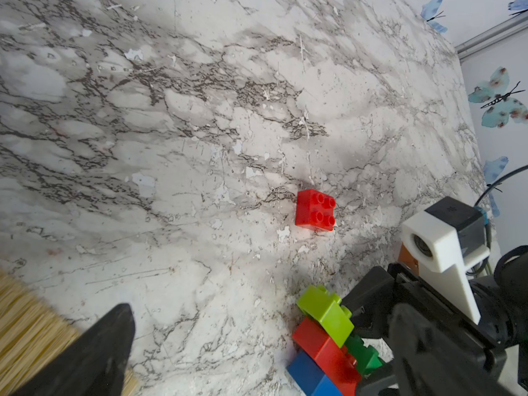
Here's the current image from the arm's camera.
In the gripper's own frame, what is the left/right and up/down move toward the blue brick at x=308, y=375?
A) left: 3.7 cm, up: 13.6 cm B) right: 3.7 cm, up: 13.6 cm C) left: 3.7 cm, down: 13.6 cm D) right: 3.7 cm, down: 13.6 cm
D
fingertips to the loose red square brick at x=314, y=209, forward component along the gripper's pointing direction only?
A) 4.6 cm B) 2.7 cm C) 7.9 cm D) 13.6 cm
D
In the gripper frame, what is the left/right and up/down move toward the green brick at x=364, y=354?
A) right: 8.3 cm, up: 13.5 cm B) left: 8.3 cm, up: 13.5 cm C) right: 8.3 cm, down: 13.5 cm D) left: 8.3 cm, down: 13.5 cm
C
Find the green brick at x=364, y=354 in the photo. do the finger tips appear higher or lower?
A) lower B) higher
B
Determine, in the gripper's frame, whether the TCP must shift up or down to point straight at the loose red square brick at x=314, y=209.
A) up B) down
B
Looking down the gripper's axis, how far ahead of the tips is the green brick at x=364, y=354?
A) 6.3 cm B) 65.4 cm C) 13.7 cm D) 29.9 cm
A
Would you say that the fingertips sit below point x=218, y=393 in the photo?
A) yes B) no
B
